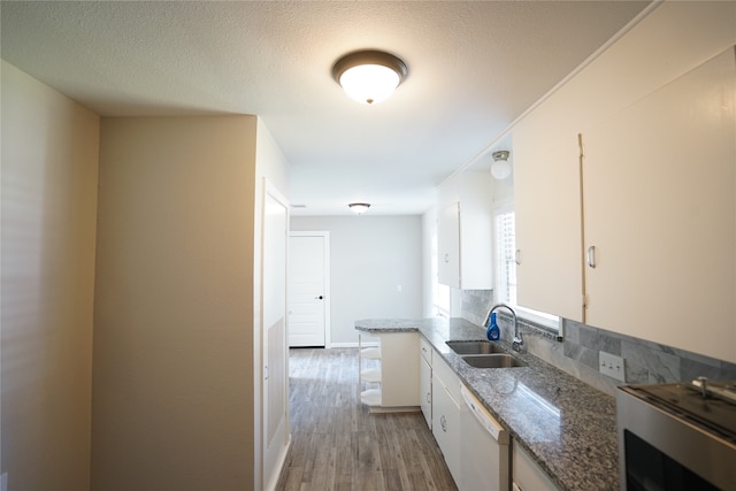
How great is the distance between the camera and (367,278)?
20.7ft

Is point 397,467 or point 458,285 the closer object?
point 397,467

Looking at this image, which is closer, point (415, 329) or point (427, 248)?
point (415, 329)

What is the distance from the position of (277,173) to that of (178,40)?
1224 mm

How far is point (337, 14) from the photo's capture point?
1.11m

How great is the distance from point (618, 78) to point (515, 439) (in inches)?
55.9

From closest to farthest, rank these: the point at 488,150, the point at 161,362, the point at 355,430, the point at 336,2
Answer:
the point at 336,2, the point at 161,362, the point at 488,150, the point at 355,430

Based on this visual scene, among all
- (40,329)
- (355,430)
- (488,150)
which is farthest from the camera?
(355,430)

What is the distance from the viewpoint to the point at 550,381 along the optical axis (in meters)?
1.88

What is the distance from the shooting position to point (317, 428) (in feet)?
10.6

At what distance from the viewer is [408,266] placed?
6344 millimetres

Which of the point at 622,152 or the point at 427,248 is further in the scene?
the point at 427,248

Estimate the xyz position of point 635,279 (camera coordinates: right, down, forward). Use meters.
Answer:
(0.86, 0.11, 1.08)

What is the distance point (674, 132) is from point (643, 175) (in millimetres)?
144

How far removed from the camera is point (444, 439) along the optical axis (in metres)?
2.53

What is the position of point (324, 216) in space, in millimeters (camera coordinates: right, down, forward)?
(-815, -543, 6332)

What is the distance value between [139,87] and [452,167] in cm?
234

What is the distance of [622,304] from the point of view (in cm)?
114

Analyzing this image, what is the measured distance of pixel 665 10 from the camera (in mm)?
1022

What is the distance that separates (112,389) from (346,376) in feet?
10.5

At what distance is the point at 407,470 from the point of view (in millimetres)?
2561

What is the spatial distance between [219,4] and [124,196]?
133 centimetres

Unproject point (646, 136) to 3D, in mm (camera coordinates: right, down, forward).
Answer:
(854, -334, 1025)
